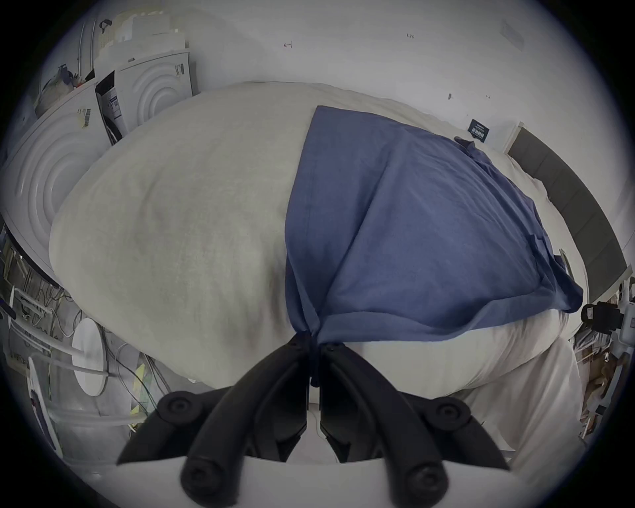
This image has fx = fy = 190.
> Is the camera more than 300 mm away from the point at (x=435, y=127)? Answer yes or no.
yes
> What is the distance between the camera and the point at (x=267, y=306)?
approximately 128 mm
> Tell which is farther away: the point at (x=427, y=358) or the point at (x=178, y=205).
the point at (x=178, y=205)
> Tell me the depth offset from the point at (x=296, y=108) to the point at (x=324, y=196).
approximately -165 mm
